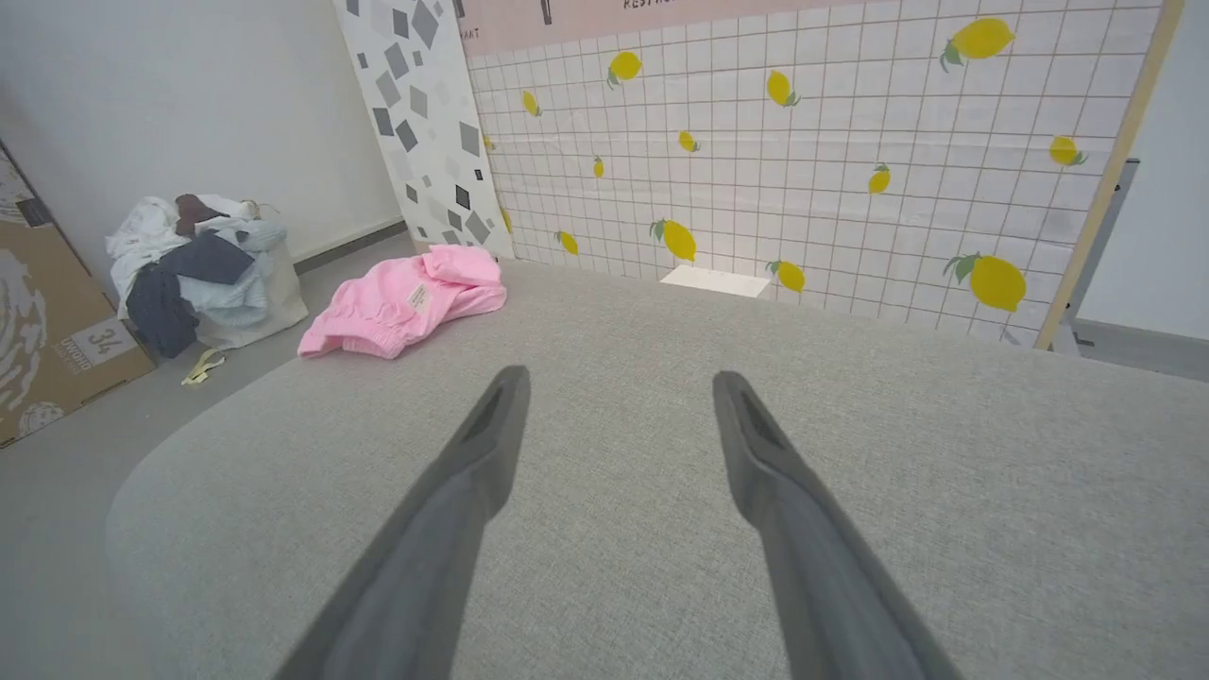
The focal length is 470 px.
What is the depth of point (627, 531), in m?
0.261
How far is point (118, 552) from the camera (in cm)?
32.7
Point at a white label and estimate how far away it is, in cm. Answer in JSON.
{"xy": [417, 298], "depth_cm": 47.1}
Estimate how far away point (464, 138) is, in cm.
128.5
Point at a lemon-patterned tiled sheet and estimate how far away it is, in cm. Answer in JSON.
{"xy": [858, 144], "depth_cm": 76.6}
